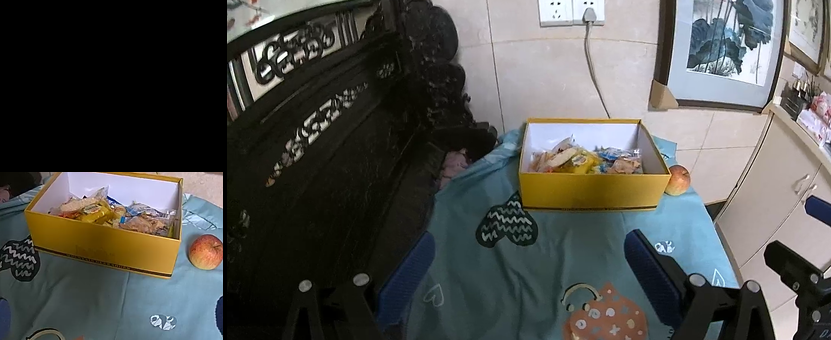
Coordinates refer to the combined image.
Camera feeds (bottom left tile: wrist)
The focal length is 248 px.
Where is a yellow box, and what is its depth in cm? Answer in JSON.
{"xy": [106, 246], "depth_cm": 49.6}
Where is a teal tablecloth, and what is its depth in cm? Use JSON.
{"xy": [124, 305], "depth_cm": 46.9}
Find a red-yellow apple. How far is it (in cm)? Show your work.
Pixel: (206, 252)
Edge pixels: (196, 267), (216, 236)
Size in the image = sqrt((216 - 196)**2 + (267 - 236)**2) = 37 px
Actual size ~ 8.0 cm
Distance from the camera = focal length * actual size / size in the image = 248 * 8.0 / 37 = 53.6 cm
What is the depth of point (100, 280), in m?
0.52
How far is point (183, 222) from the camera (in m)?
0.66
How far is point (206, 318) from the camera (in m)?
0.44
